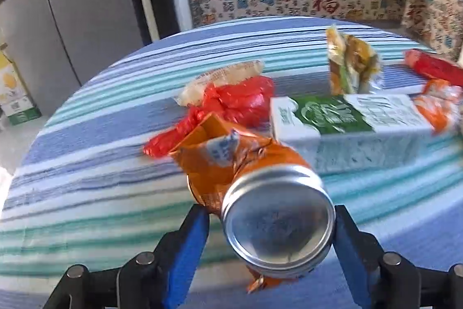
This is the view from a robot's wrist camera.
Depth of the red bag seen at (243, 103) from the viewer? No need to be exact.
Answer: 19 cm
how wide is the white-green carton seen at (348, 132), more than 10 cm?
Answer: no
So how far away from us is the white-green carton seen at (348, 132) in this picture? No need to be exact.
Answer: 15 cm
